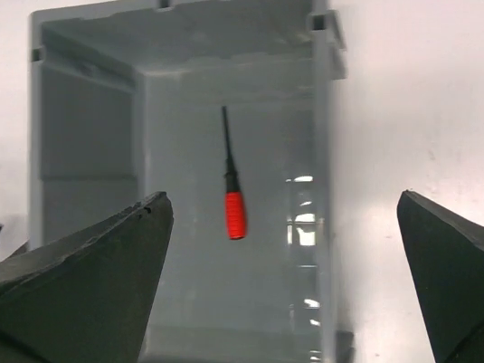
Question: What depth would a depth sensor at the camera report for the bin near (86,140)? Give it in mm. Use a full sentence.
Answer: By my estimate, the bin near (86,140) is 422 mm from the camera.

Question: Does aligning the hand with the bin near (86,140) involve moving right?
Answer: no

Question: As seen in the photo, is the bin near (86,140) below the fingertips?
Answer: No.

